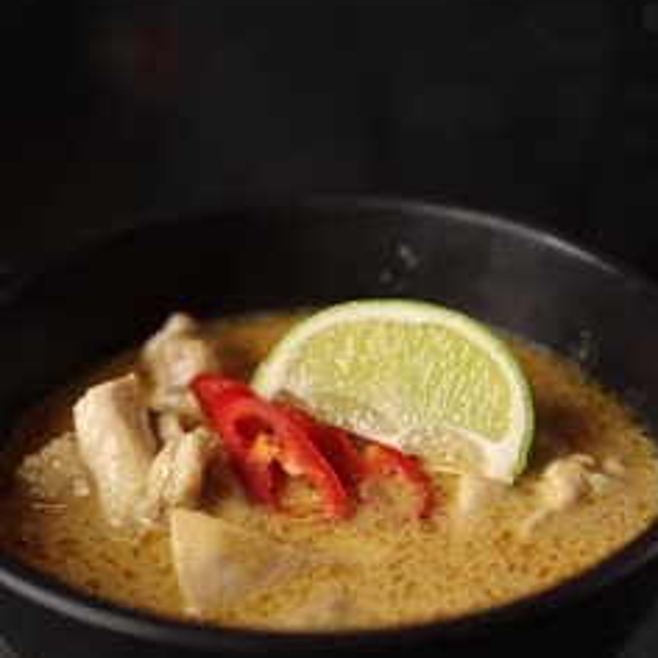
Input: From the lime slice at (408, 383), how far is the chicken piece at (230, 564)? Tell me briefly.
Output: Looks like 6.8 cm.
Input: From the sliced red chili at (266, 444), how far is the spot at (639, 478)? Tell me briefly.
Output: Looks like 7.5 cm.
Input: From the spot at (386, 366), how far is the spot at (475, 436)? Tell me briefly.
Output: Looks like 2.3 cm.
Input: Distance of the sliced red chili at (266, 444) from the lens? Answer in a sentence.
Output: The sliced red chili at (266, 444) sits about 52.1 cm away.
